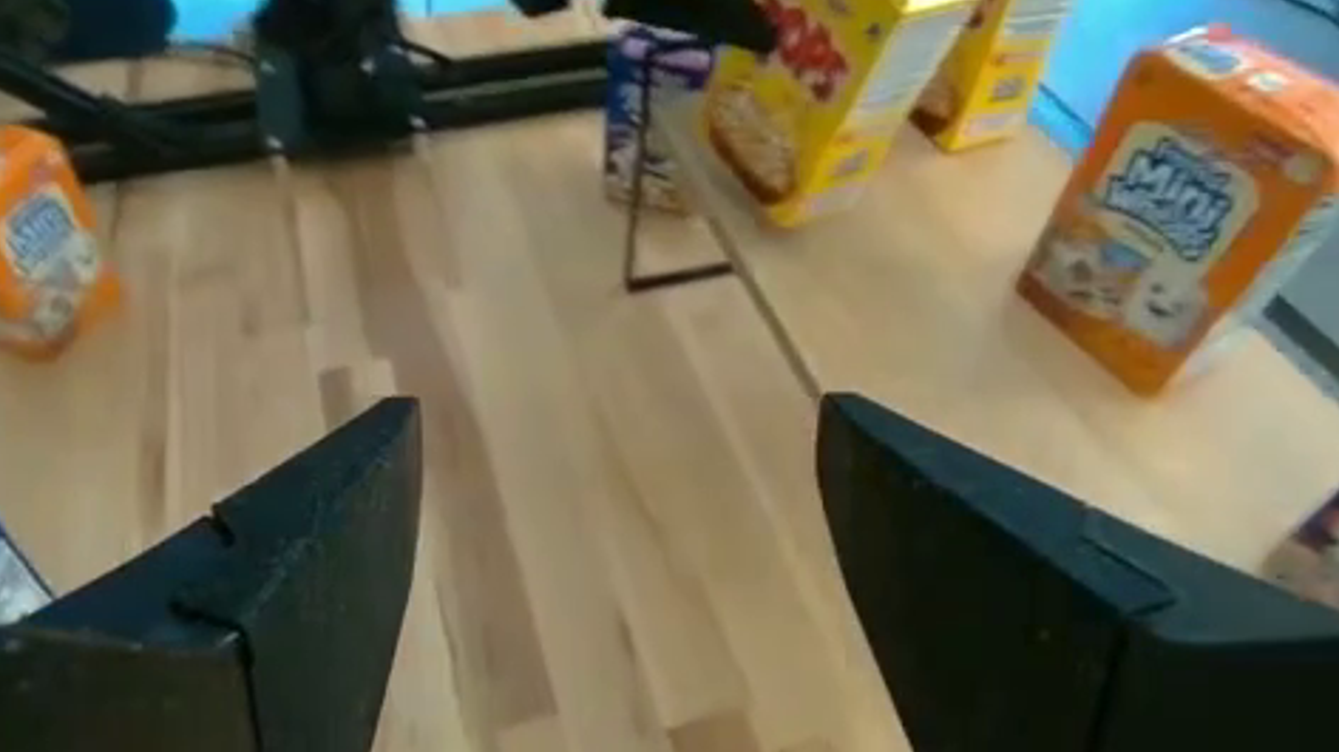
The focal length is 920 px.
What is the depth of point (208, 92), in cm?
76.8
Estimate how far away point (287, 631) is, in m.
0.066
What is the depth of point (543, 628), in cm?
44.7
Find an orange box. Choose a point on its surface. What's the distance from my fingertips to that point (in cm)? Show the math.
Where the fingertips would meet: pixel (633, 430), depth ≈ 10.9 cm
Orange box: pixel (1175, 202), depth ≈ 32.7 cm
Forward = object depth − fingertip depth = 32.7 − 10.9 = 21.8 cm
Right of the fingertips ≈ 21.6 cm
Down from the fingertips ≈ -4.4 cm
Straight-line distance = √(forward² + right² + down²) = √(21.8² + 21.6² + (-4.4)²) = 31.0 cm
